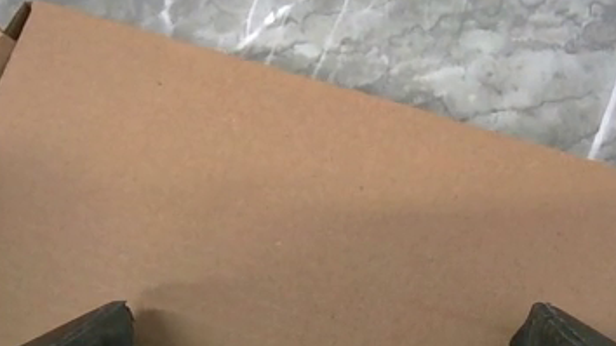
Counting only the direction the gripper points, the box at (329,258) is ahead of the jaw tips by 1.5 cm.
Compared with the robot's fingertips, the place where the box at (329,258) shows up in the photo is higher.
